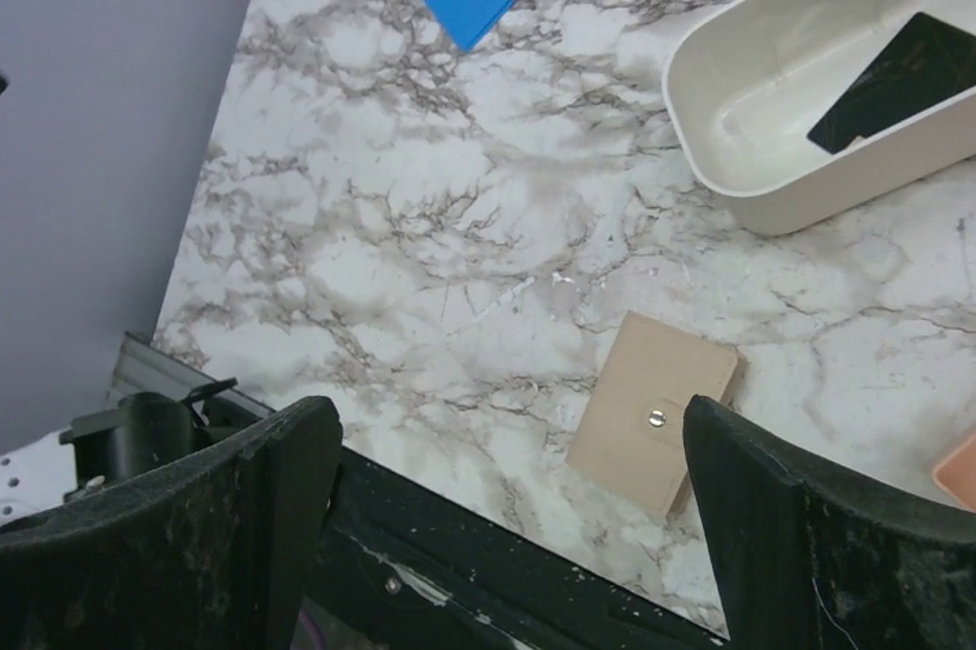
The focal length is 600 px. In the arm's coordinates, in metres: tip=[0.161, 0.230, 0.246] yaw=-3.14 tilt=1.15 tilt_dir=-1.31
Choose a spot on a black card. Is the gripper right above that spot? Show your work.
Black card: at (933, 61)
Where the gripper would land: (727, 438)
Gap right in the image ~ 0.125 m
Gap up in the image ~ 0.196 m
Image right, in the arm's axes = (cos(yaw), sin(yaw)) = (cos(-3.14), sin(-3.14)) = (-1.000, -0.002)
Image up, in the arm's axes = (-sin(yaw), cos(yaw)) = (0.002, -1.000)
Move = gap right * image right + gap up * image up = 0.125 * (-1.000, -0.002) + 0.196 * (0.002, -1.000) = (-0.125, -0.196) m
New position = tip + move = (0.161, 0.230) + (-0.125, -0.196) = (0.036, 0.034) m
Length of the move = sqrt((-0.125)**2 + (-0.196)**2) = 0.232 m
Lined up (within 0.02 m)? 0.232 >= 0.02, so no
